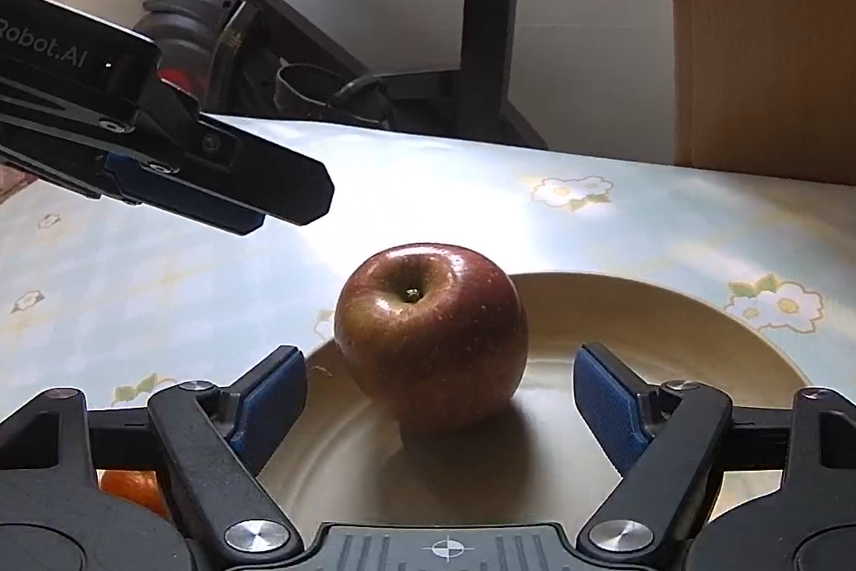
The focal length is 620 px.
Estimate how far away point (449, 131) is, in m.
0.847
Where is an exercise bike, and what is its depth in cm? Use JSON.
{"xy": [231, 40], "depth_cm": 89.4}
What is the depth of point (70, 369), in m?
0.278
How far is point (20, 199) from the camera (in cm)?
48.9
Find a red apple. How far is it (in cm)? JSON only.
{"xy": [429, 320], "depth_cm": 18.4}
